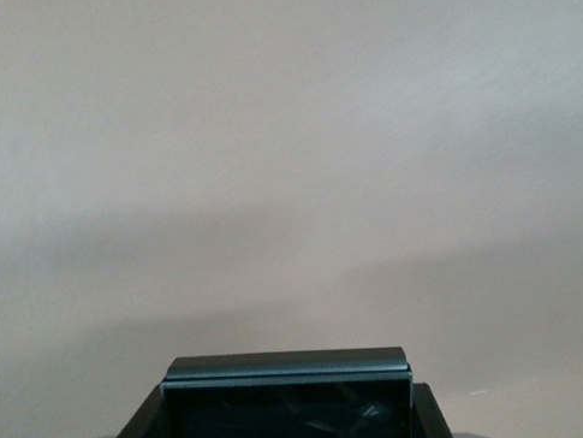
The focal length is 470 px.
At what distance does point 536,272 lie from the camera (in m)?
0.269

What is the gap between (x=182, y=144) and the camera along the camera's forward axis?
261mm

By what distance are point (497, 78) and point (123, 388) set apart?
0.281m

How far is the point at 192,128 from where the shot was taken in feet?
0.854

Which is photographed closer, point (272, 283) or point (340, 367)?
point (340, 367)

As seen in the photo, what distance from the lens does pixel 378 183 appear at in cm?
26.3

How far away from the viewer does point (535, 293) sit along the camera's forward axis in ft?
0.886

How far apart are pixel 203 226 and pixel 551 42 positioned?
0.222 meters

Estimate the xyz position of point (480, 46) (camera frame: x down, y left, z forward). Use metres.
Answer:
(-0.096, -0.105, 0.253)

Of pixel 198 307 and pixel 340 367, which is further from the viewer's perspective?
pixel 198 307

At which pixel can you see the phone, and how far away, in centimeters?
(287,426), 13.2 centimeters

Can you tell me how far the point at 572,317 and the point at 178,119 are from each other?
10.27 inches

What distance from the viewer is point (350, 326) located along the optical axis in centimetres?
27.3

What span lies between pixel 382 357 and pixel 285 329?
0.474 ft

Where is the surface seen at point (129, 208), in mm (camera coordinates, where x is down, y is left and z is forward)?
(-6, 90, 266)

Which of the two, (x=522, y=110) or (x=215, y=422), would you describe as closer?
(x=215, y=422)

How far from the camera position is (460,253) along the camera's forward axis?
268 millimetres

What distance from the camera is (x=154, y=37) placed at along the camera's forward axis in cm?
25.5
